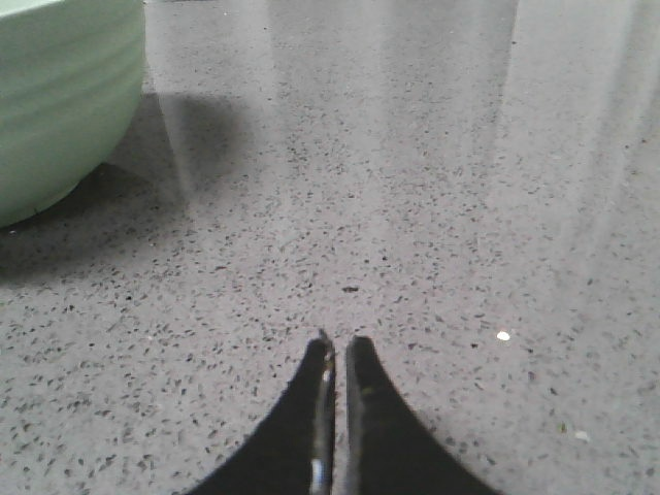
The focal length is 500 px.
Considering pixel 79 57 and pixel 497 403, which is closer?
pixel 497 403

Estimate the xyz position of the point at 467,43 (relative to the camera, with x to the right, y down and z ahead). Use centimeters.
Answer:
(11.1, -16.0, 42.2)

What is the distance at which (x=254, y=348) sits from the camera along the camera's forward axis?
17.2 cm

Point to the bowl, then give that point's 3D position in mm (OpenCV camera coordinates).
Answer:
[57,97], at (-101, -51, 186)

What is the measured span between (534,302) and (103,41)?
7.48 inches

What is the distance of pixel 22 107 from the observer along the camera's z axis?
17.7 centimetres

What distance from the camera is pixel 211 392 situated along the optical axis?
158 millimetres

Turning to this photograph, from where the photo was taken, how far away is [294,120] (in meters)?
0.317

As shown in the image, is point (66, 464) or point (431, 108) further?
point (431, 108)

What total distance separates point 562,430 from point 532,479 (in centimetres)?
1.9

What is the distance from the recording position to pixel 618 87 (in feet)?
1.097

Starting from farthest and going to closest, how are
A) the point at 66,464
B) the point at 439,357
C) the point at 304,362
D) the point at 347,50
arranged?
the point at 347,50
the point at 439,357
the point at 66,464
the point at 304,362

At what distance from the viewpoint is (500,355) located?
16.6 centimetres

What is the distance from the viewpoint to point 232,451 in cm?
14.3

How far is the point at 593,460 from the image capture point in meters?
0.137

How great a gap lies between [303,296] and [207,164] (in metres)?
0.120

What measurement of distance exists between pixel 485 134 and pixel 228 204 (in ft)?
0.497

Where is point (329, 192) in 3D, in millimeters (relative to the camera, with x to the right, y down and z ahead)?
(-2, -22, 248)
